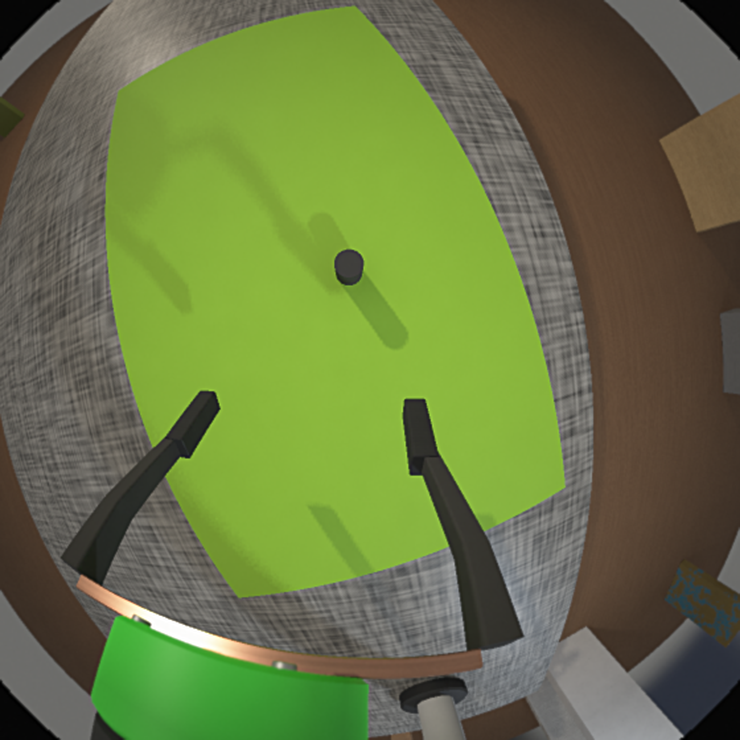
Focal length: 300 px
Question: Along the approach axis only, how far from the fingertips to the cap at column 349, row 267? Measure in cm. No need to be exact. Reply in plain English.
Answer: The along-axis distance from the fingertips to the cap at column 349, row 267 works out to 6cm.

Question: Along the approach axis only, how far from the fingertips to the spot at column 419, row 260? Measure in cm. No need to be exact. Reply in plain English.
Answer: The along-axis distance from the fingertips to the spot at column 419, row 260 works out to 8cm.

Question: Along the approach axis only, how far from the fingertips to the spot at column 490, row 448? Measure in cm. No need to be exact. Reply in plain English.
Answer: The along-axis distance from the fingertips to the spot at column 490, row 448 works out to 3cm.

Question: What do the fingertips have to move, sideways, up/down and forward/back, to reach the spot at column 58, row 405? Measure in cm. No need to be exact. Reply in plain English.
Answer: The end effector reaches the spot at column 58, row 405 with its fingertips after moving 27cm left, 3cm down and 1cm forward.

